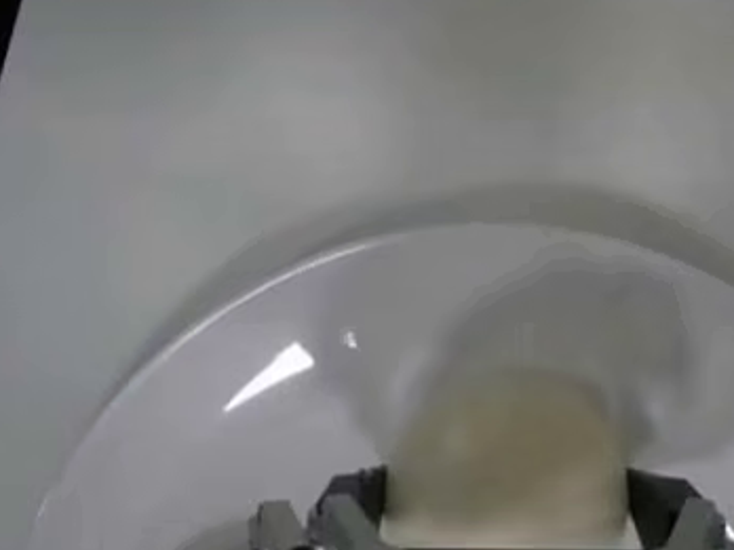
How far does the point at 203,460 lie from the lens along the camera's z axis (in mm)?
243

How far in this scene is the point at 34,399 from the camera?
0.904 feet

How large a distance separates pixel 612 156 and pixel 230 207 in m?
0.143

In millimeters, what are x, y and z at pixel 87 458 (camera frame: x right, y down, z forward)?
(-90, 61, 241)

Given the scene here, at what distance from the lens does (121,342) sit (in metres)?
0.273

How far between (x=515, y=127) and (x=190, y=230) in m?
0.127

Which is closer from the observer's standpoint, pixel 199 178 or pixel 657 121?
pixel 657 121

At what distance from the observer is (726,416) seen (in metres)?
0.210

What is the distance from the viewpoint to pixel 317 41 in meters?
0.281

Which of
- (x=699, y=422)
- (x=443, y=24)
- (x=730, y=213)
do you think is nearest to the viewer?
(x=699, y=422)

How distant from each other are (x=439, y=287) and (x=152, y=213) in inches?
4.63

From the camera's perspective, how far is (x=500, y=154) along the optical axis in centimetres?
25.8

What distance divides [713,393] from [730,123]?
0.102 m

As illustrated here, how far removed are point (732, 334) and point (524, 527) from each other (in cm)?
9.2

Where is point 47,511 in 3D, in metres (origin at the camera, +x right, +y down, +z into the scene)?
(-0.103, 0.078, 0.240)

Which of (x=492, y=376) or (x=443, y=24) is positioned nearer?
(x=492, y=376)

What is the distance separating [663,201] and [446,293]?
0.289 feet

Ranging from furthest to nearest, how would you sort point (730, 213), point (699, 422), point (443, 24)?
1. point (443, 24)
2. point (730, 213)
3. point (699, 422)

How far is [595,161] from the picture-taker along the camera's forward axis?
25.1 cm

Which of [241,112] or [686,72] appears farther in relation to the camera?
[241,112]

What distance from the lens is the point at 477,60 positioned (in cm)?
26.7

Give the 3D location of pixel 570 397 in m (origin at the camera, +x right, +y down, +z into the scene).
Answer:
(0.069, 0.041, 0.228)

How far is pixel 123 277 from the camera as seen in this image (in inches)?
10.94
